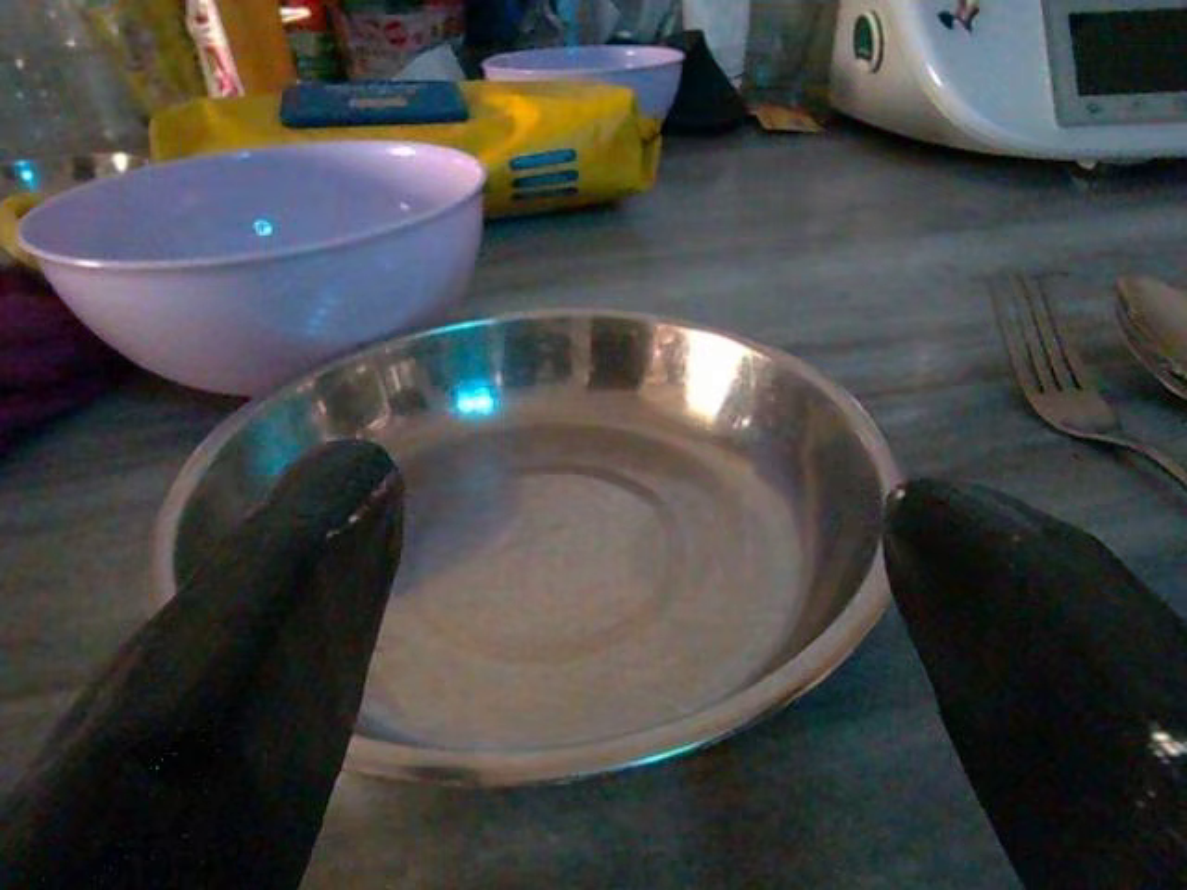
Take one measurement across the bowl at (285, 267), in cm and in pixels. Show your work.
True size ≈ 11.9 cm
Edge pixels: (64, 298), (479, 241)
Size in pixels = √((479 - 64)² + (298 - 241)²) = 419 px
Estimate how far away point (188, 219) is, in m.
0.274
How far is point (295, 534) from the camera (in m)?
0.074
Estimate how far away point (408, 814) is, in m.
0.133
